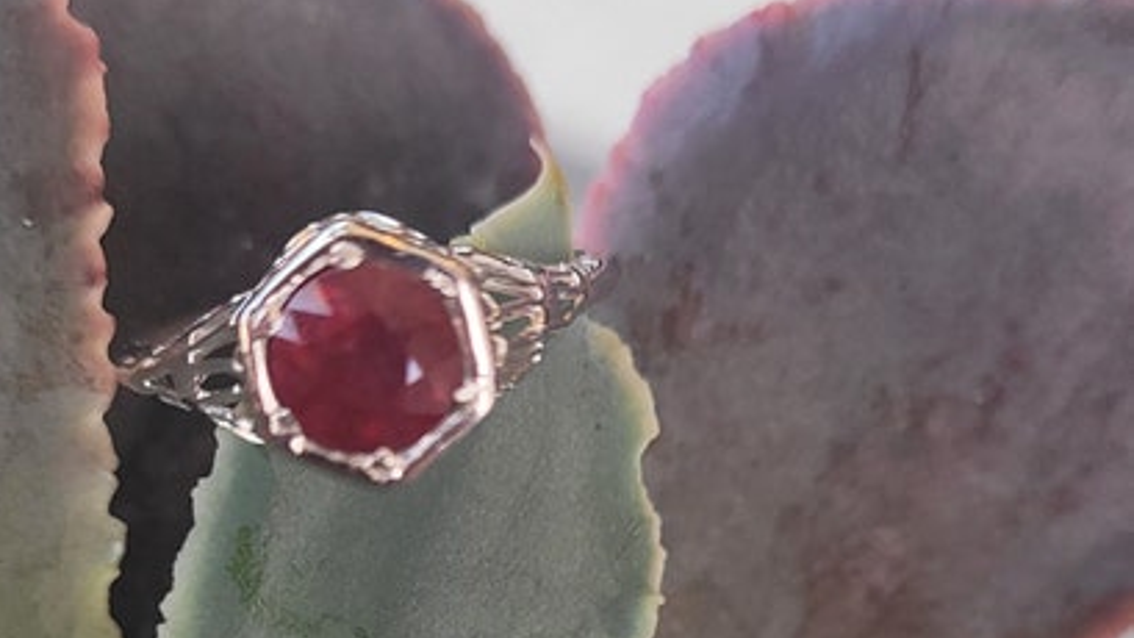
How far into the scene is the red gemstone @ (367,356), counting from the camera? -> about 9.9 cm
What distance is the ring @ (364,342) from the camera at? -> about 9.9 cm
